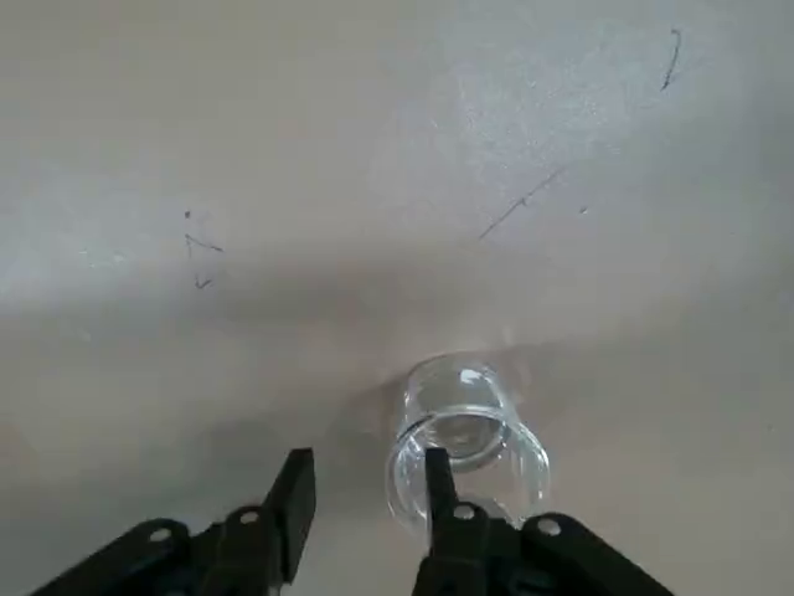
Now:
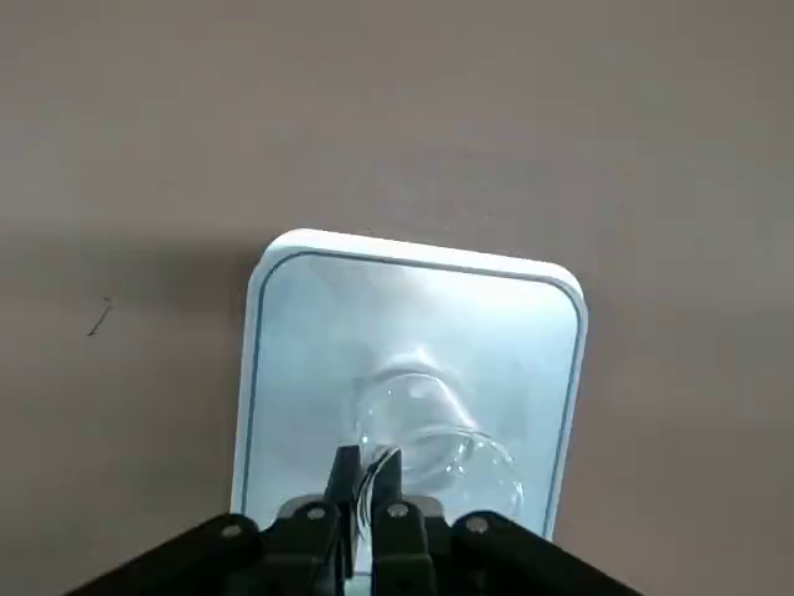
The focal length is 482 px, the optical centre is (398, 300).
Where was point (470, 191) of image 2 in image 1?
out of view
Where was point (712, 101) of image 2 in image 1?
out of view
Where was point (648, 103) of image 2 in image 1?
out of view
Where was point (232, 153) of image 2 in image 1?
out of view
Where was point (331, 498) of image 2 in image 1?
on the gripper
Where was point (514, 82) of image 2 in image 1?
out of view
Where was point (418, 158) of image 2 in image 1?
out of view
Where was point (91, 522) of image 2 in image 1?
[721, 319]
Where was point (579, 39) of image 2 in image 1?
out of view
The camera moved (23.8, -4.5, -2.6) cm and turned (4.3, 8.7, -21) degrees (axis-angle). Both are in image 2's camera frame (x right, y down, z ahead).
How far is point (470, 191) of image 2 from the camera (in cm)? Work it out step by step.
In image 1: out of view, so can't triangulate
Depth by eye ~ 22.7 cm
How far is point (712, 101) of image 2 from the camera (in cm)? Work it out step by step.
In image 1: out of view, so can't triangulate
Depth by eye ~ 23.0 cm
